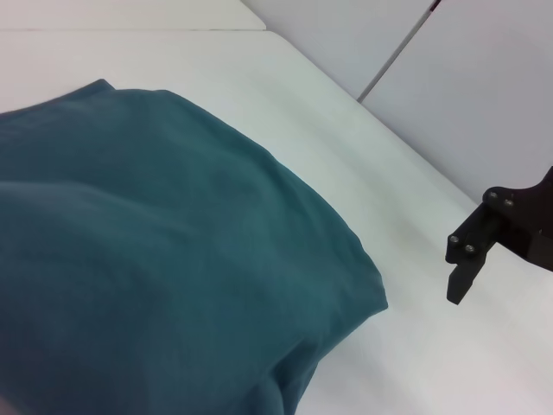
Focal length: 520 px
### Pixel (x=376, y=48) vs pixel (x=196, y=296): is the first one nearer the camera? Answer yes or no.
no

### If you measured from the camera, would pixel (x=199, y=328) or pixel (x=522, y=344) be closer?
pixel (x=199, y=328)

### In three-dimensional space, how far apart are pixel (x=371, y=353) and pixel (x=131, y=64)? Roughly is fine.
33 cm

